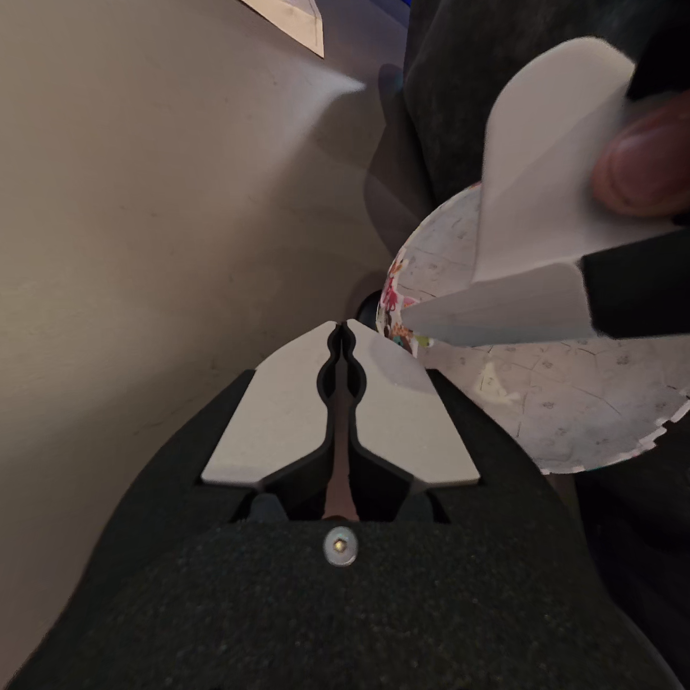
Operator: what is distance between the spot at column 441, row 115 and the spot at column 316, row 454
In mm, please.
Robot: Best guess: 241 mm.
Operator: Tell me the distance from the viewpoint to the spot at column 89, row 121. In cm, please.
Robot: Roughly 11.2 cm from the viewpoint.
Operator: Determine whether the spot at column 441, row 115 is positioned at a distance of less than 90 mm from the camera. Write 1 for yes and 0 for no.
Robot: 0
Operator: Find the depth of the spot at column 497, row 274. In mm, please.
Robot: Somewhere near 66 mm.
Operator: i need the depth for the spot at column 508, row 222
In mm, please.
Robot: Somewhere near 65 mm.
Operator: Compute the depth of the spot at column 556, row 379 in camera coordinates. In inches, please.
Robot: Approximately 5.3 in.
